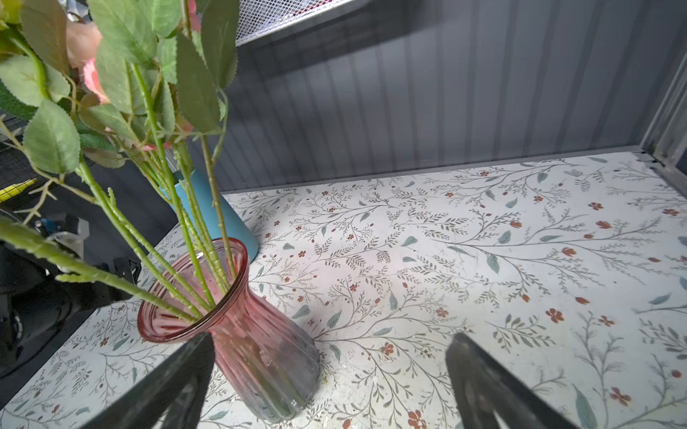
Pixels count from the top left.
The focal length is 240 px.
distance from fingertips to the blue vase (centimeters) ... 44.2
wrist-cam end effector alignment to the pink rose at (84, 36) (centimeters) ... left 21.9 and up 12.1
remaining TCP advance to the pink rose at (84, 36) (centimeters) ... 20.0
